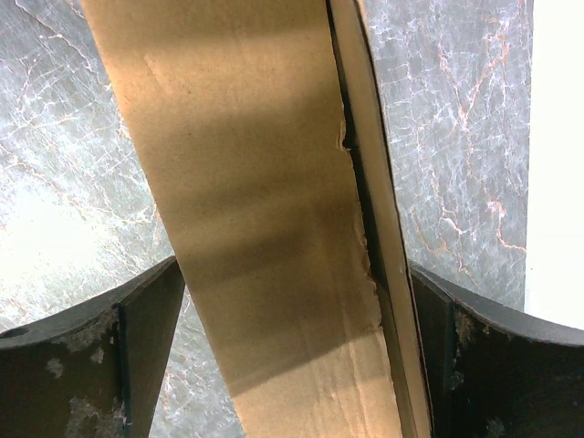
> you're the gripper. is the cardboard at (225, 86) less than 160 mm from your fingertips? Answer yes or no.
Yes.
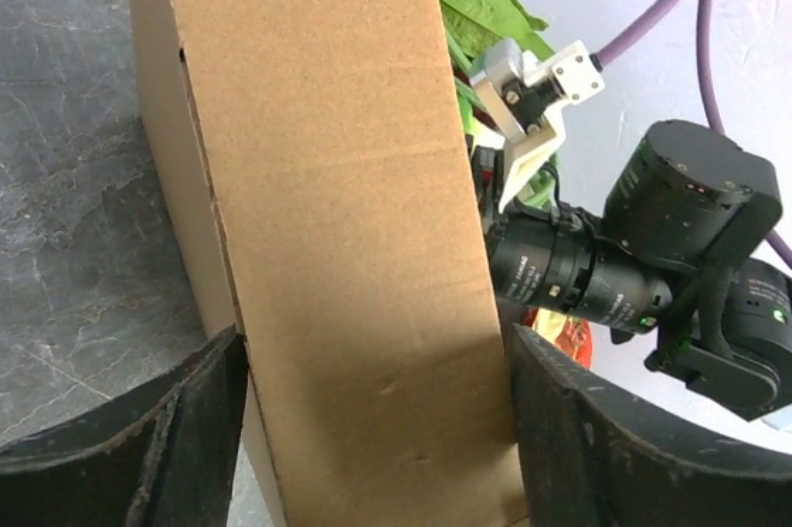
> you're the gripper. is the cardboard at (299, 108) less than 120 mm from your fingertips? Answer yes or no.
Yes.
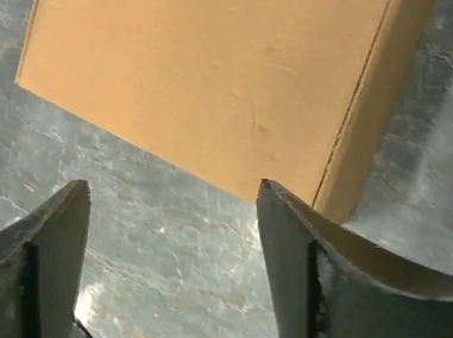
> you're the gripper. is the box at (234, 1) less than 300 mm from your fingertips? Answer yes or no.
Yes.
